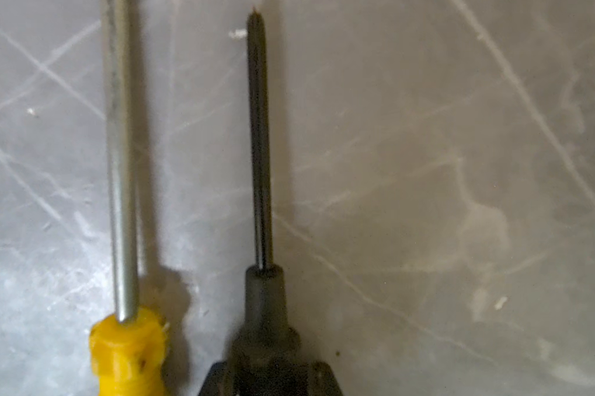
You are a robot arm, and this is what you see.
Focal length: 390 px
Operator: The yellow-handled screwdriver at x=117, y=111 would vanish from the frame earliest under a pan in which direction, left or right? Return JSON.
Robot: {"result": "right"}
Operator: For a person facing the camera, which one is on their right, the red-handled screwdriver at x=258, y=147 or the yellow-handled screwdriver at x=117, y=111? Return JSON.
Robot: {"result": "the yellow-handled screwdriver"}
